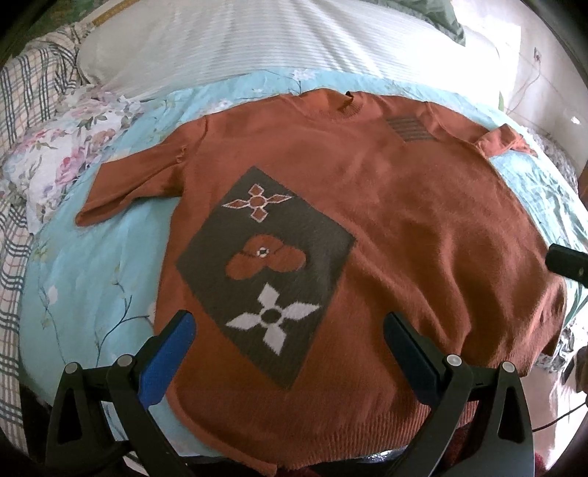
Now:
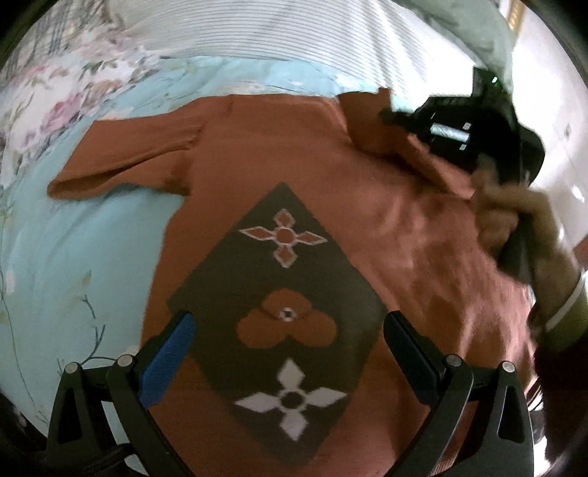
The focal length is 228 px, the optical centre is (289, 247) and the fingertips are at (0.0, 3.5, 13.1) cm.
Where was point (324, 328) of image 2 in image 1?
[294, 257]
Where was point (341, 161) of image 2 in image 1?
[302, 139]
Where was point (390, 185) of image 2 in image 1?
[350, 146]
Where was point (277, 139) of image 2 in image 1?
[246, 138]
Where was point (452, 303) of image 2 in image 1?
[425, 223]
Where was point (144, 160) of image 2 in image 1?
[147, 179]
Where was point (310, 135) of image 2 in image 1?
[274, 127]
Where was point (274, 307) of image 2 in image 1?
[252, 249]
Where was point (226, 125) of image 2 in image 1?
[205, 139]
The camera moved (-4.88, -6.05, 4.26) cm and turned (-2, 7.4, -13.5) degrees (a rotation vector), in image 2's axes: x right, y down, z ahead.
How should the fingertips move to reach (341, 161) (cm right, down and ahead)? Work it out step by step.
Same point in image 1: (302, 139)
Lens distortion: small
Corrected for the turn = (302, 139) rotated by (2, -7.4, 13.5) degrees = (299, 133)
Shift in x = 299 - 341 = -42 px
Pixels from centre = 299 - 289 = 10 px
Depth = (focal length * move right - pixels from centre * move ahead) / shift = (228 * (-4.88) - 10 * 4.26) / (-42) = (-1112.64 - 42.6) / (-42) = -1155.24 / (-42) = 27.5 cm
Right of the camera ≈ 6.7 cm
Down from the camera ≈ -11.0 cm
Offset = (right, down, depth) - fingertips = (6.7, -11.0, 27.5) - (0.0, 3.5, 13.1) = (6.7, -14.5, 14.4) cm
Is that point where the fingertips would close? no
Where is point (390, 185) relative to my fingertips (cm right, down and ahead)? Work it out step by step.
Same point in image 1: (350, 146)
Lens distortion: large, but it mostly cancels out here
Corrected for the turn = (350, 146) rotated by (2, -7.4, 13.5) degrees = (342, 153)
Shift in x = 342 - 390 = -48 px
Pixels from centre = 342 - 289 = 53 px
Depth = (focal length * move right - pixels from centre * move ahead) / shift = (228 * (-4.88) - 53 * 4.26) / (-48) = (-1112.64 - 225.78) / (-48) = -1338.42 / (-48) = 27.9 cm
Right of the camera ≈ 13.6 cm
Down from the camera ≈ -8.3 cm
Offset = (right, down, depth) - fingertips = (13.6, -8.3, 27.9) - (0.0, 3.5, 13.1) = (13.6, -11.8, 14.8) cm
Is that point where the fingertips would close? no
